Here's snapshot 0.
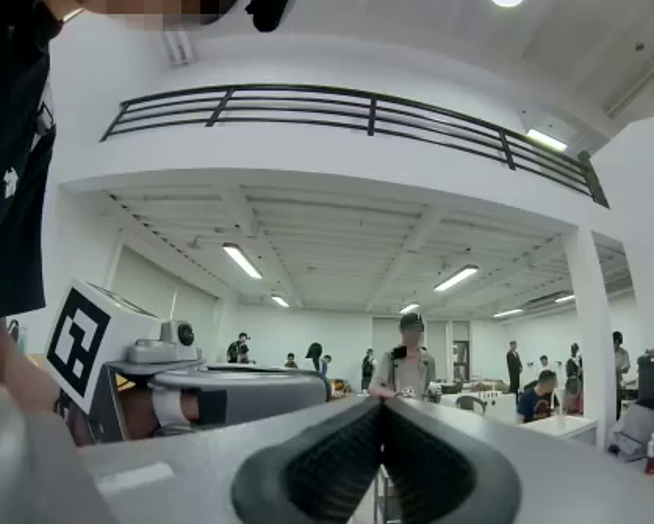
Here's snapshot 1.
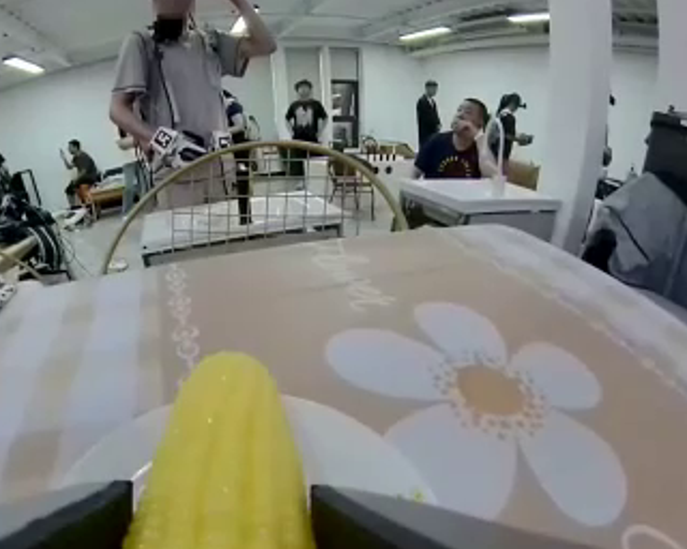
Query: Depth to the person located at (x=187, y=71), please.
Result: 1.09 m.
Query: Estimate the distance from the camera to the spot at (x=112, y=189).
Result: 4.11 m.
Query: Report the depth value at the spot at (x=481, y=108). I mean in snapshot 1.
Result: 1.98 m.
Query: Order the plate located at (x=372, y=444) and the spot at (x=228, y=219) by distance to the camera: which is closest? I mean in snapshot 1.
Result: The plate located at (x=372, y=444).
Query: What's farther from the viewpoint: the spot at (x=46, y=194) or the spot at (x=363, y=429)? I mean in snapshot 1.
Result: The spot at (x=46, y=194).
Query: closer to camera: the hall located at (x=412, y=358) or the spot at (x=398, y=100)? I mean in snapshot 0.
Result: The hall located at (x=412, y=358).
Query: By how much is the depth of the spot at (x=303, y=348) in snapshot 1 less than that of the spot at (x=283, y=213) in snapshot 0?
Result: 2.43 m.
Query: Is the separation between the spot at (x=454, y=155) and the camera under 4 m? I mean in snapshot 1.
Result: Yes.
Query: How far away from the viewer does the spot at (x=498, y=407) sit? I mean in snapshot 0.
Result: 3.24 m.
